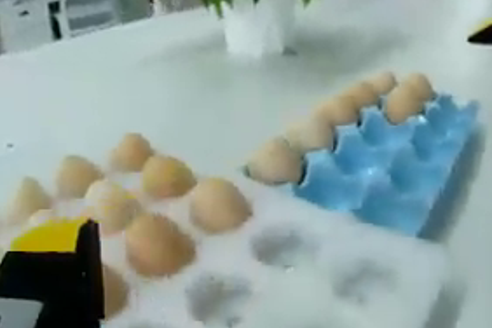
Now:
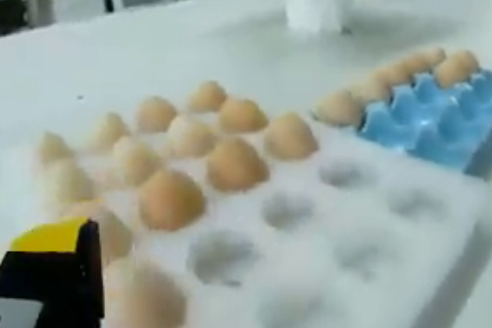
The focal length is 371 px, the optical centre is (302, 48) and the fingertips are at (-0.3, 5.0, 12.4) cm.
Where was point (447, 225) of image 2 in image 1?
[401, 296]
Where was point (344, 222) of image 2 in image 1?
[282, 305]
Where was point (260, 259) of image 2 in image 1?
out of view
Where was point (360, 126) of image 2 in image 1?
[299, 181]
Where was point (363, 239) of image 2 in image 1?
[307, 321]
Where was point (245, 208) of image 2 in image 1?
[169, 295]
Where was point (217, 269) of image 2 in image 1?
out of view
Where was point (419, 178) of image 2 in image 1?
[365, 246]
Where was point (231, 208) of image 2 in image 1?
[154, 296]
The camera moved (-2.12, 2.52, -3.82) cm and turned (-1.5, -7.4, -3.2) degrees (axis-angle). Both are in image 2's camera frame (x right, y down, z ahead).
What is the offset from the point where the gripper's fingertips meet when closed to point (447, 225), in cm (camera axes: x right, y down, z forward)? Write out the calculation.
Match in image 1: (401, 296)
Lens distortion: too large to triangulate
Depth ≈ 18.5 cm
Right of the camera ≈ 8.4 cm
Down from the camera ≈ 10.2 cm
Offset = (right, down, depth) - fingertips = (8.4, 10.2, 18.5) - (-0.3, 5.0, 12.4) = (8.7, 5.2, 6.1) cm
Between the fingers? no
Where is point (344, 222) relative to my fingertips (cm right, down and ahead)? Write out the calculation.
Match in image 1: (282, 305)
Lens distortion: too large to triangulate
Depth ≈ 19.3 cm
Right of the camera ≈ 2.4 cm
Down from the camera ≈ 9.8 cm
Offset = (right, down, depth) - fingertips = (2.4, 9.8, 19.3) - (-0.3, 5.0, 12.4) = (2.7, 4.8, 6.9) cm
Between the fingers? no
